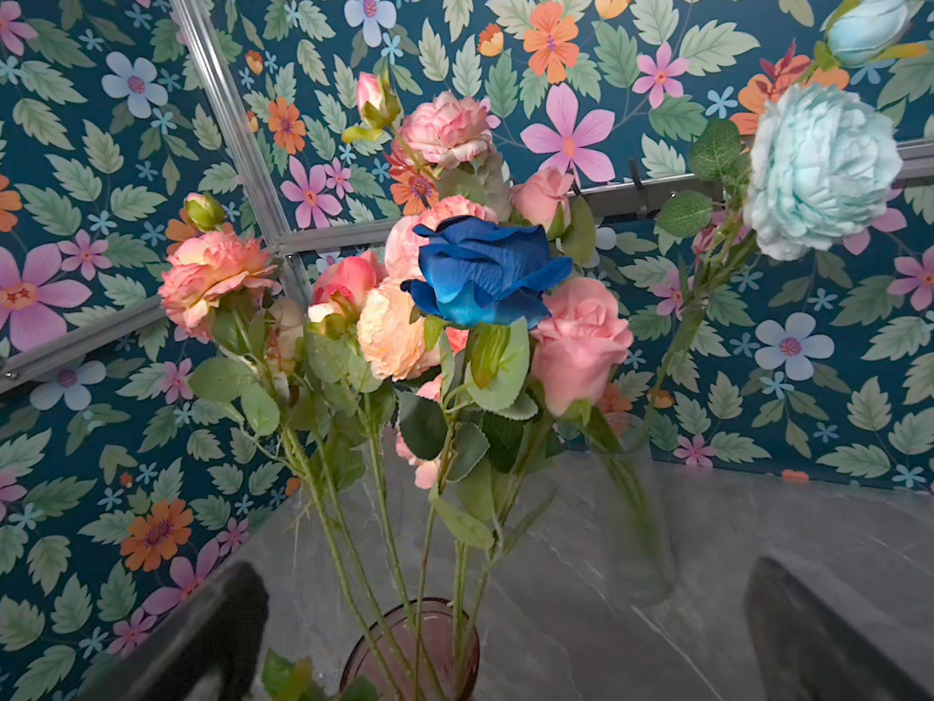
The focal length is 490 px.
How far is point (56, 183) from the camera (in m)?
0.67
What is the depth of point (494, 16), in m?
0.59
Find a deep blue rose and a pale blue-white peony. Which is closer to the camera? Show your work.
Deep blue rose: at (482, 274), depth ≈ 19.0 cm
Pale blue-white peony: at (821, 172), depth ≈ 22.1 cm
Compare the depths: 19.0 < 22.1
Answer: deep blue rose
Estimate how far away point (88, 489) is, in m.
0.70
